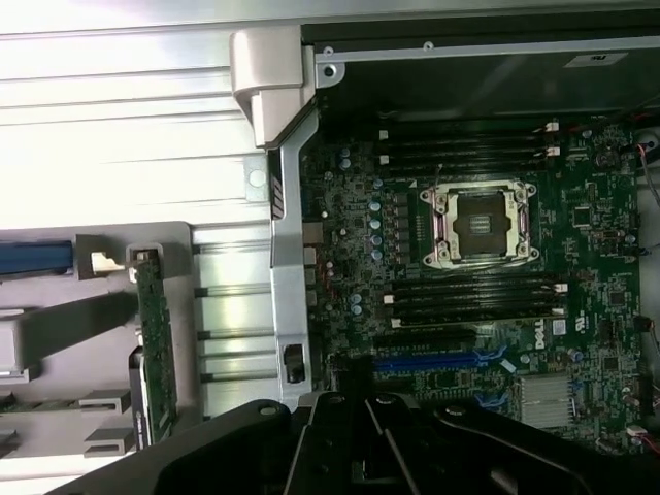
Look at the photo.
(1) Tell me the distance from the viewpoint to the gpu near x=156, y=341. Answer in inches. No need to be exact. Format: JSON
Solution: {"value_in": 12}
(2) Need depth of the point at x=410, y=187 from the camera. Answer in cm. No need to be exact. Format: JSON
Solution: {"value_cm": 35}
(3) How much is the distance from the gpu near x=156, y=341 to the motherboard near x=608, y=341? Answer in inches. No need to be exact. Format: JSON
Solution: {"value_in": 15}
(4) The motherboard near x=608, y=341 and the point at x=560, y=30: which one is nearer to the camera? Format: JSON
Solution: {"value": "point at x=560, y=30"}
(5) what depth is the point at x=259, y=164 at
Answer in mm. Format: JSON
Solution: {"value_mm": 363}
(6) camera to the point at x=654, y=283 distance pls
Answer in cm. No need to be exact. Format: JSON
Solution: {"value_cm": 37}
